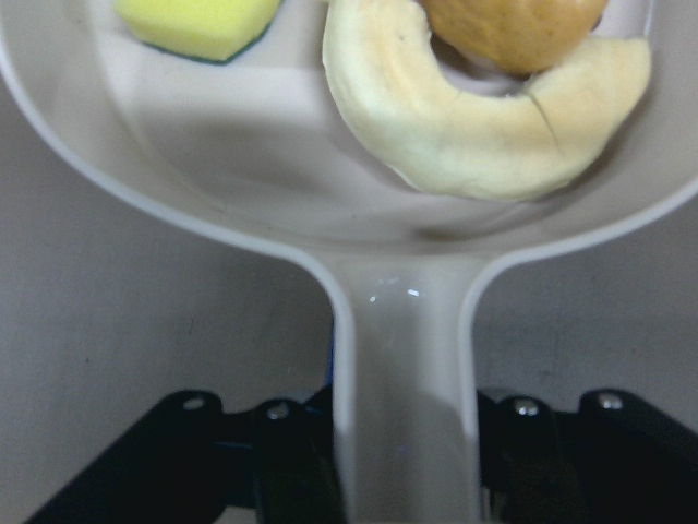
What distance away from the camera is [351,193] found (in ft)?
0.569

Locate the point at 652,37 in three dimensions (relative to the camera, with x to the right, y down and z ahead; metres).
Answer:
(0.105, -0.078, 0.176)

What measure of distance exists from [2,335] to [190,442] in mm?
150

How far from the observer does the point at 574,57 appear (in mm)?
162

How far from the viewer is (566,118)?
0.521 ft

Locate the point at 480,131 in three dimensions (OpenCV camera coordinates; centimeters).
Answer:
(4.0, -4.0, 15.8)

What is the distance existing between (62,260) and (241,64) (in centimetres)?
10.9

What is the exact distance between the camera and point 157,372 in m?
0.200

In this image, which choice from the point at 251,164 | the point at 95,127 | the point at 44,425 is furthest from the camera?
the point at 44,425

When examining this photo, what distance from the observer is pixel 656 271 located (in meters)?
0.220

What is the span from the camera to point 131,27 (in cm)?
16.7

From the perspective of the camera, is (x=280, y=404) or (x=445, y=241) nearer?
(x=280, y=404)

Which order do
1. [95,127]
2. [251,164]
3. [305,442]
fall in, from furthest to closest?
1. [251,164]
2. [95,127]
3. [305,442]

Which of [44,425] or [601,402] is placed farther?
[44,425]

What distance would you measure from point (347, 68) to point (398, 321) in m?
0.084

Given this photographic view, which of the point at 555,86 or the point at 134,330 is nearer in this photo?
the point at 555,86

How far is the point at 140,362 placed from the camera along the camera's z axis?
200 millimetres

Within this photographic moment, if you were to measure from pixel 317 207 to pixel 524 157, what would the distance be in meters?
0.068

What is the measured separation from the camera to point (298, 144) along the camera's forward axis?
0.175 meters

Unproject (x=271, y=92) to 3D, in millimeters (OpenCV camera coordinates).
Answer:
(-29, -59, 177)

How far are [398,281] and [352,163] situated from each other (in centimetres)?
6.7

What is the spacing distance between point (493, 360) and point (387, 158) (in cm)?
9.8

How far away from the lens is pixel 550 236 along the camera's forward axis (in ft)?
0.450
